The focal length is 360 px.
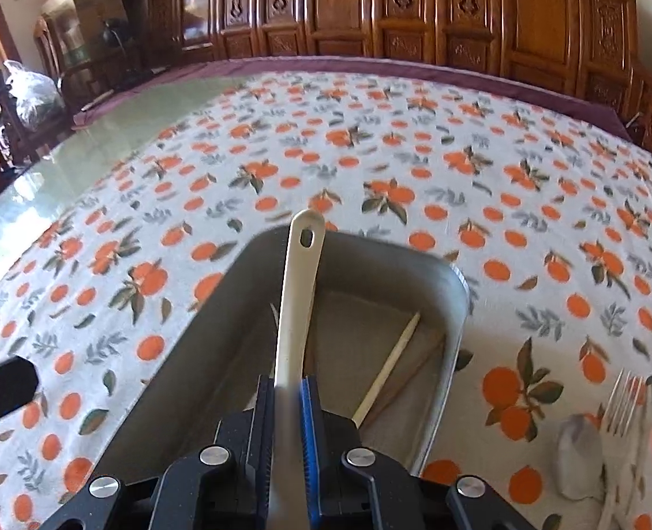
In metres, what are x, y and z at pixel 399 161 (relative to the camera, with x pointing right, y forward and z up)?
(0.077, 0.354, 0.108)

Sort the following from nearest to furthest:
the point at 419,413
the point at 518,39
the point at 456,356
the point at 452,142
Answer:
the point at 456,356
the point at 419,413
the point at 452,142
the point at 518,39

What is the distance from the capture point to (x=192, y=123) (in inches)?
19.81

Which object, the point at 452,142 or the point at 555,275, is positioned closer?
the point at 555,275

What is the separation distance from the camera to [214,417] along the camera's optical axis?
7.08 inches

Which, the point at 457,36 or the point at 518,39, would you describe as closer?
the point at 518,39

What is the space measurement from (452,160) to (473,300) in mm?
187

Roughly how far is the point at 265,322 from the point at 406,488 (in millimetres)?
168

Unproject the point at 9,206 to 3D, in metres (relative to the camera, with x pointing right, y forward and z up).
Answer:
(-0.557, 0.442, 0.126)

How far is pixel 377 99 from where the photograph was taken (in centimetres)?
48.6

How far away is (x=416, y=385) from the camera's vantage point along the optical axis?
18.5 centimetres

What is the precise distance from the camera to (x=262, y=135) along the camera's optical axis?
428 mm

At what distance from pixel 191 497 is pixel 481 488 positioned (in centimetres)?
6.3

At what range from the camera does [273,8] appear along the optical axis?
3.794ft

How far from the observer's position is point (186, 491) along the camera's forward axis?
5.9 centimetres

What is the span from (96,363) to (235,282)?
13.1 centimetres

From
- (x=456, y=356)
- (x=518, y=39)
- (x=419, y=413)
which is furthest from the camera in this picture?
(x=518, y=39)

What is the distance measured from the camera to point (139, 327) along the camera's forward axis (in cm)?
23.0

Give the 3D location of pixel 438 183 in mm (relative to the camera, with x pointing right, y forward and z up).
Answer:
(107, 320, 78)

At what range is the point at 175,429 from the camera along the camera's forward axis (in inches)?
6.26

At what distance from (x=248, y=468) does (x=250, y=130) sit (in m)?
0.442

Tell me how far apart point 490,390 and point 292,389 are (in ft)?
0.416

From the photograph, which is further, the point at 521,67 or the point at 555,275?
the point at 521,67
